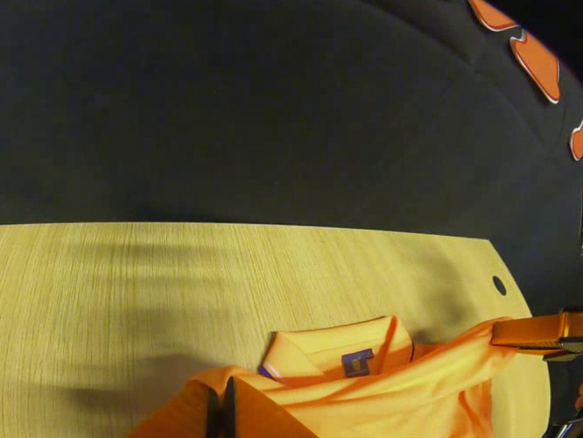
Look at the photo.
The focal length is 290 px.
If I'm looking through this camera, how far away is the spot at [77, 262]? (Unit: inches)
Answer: 8.7
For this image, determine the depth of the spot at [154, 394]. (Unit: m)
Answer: 0.158
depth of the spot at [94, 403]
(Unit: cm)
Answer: 12.9
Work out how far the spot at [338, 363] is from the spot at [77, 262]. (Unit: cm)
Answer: 29.0
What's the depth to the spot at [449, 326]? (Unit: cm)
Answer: 33.7
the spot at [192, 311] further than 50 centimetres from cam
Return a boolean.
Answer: False
